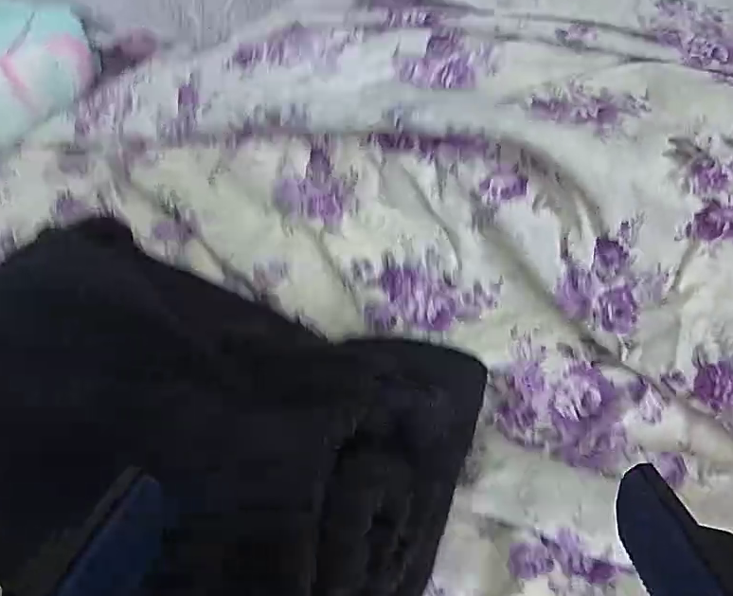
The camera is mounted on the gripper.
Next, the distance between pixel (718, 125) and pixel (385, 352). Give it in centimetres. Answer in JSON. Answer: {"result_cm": 16.9}
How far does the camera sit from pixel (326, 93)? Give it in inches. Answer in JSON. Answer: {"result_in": 11.1}
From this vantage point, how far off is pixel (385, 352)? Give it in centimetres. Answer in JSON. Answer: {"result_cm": 21.9}
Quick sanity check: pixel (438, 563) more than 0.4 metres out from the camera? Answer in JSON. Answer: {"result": false}
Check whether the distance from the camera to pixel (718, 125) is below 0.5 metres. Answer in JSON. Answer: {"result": true}
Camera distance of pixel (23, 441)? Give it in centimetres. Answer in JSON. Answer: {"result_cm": 17.6}
